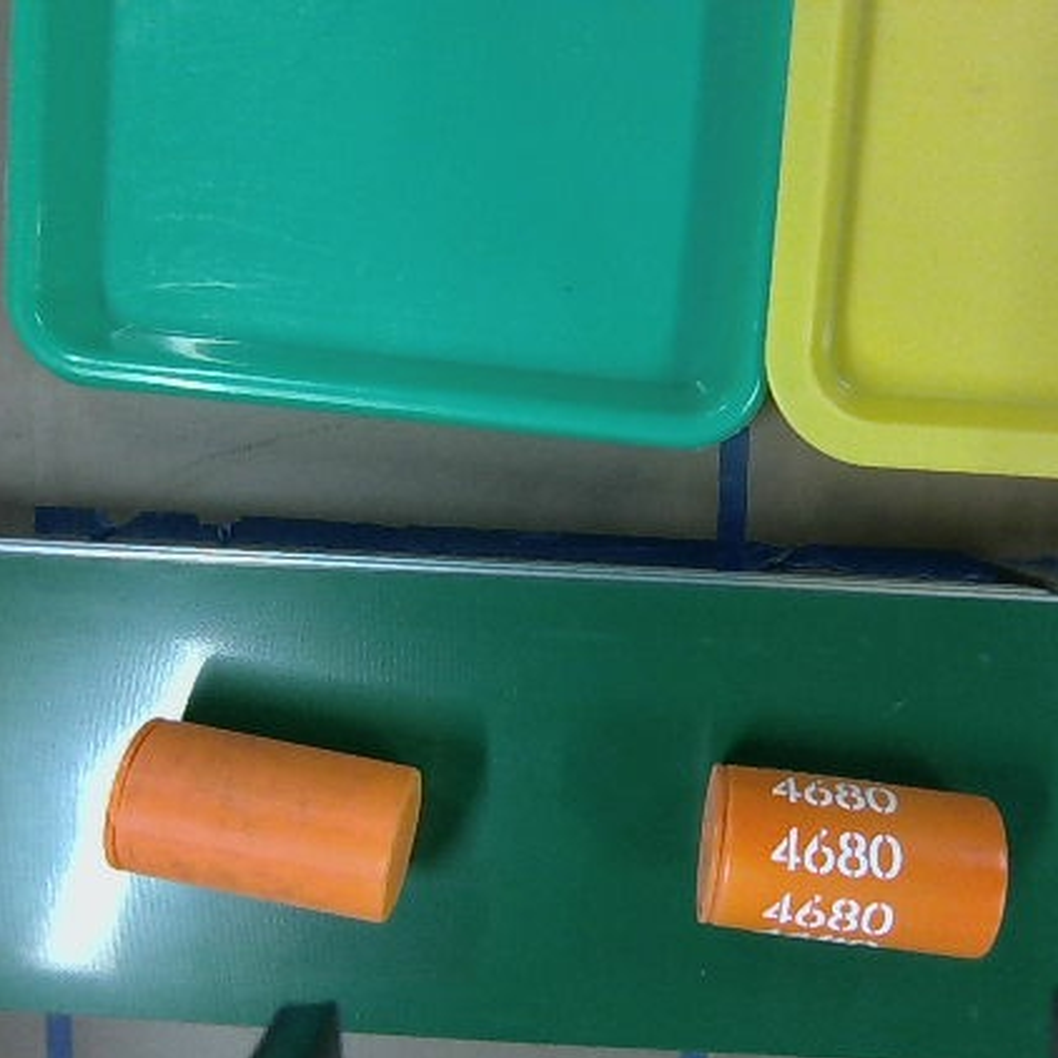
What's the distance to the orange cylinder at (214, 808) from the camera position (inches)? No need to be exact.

about 13in

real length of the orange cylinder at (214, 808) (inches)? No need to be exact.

about 3in

